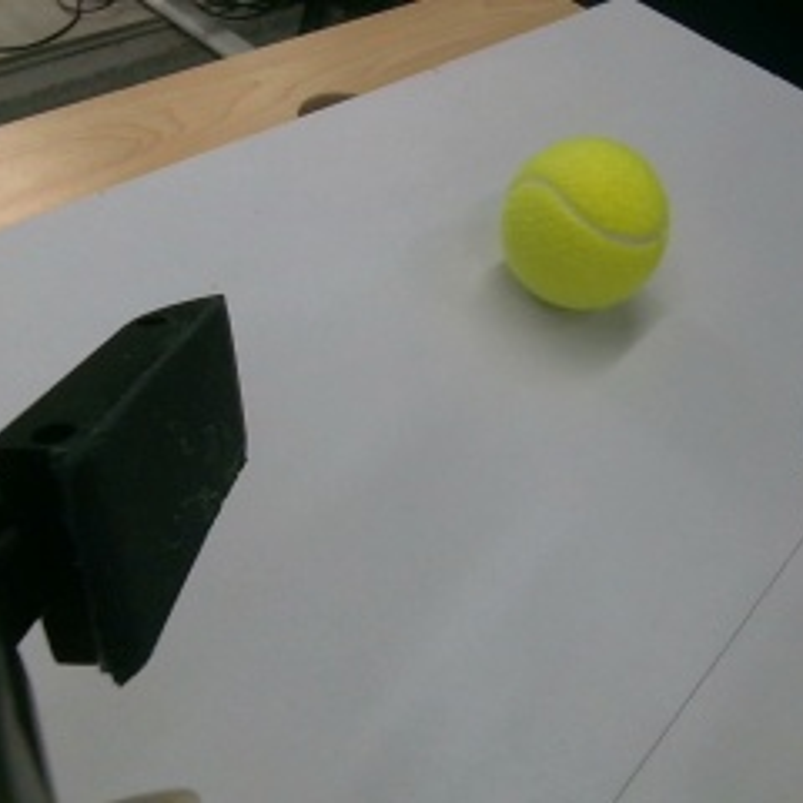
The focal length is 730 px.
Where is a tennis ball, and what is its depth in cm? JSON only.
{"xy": [587, 205], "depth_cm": 25.8}
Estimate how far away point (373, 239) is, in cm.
31.6
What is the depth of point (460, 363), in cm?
27.9
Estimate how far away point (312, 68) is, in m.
0.439
